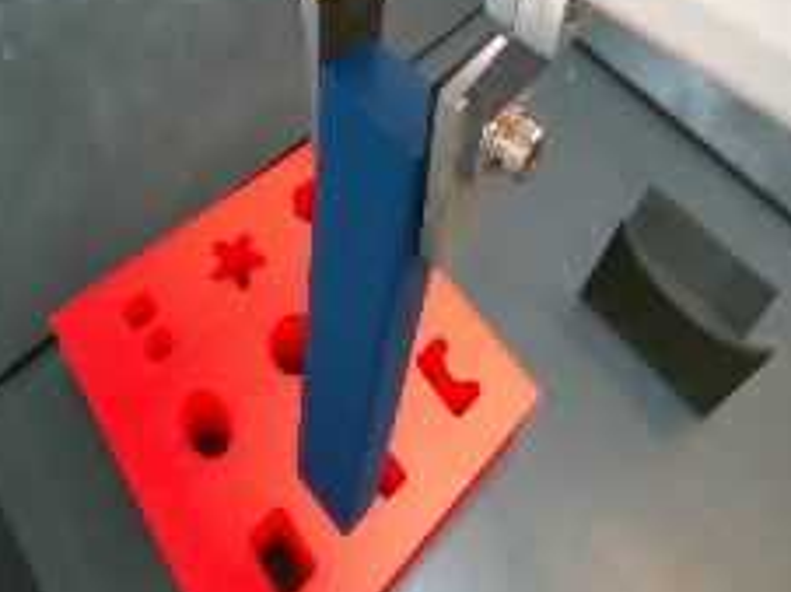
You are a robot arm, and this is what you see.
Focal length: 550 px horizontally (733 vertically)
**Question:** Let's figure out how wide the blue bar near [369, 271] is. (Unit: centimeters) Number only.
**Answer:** 3.5

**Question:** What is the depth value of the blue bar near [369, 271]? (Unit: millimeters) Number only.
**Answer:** 151

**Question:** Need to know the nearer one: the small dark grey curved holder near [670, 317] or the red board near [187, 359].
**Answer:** red board

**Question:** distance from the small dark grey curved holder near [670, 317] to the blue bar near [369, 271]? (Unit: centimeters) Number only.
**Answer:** 35.3

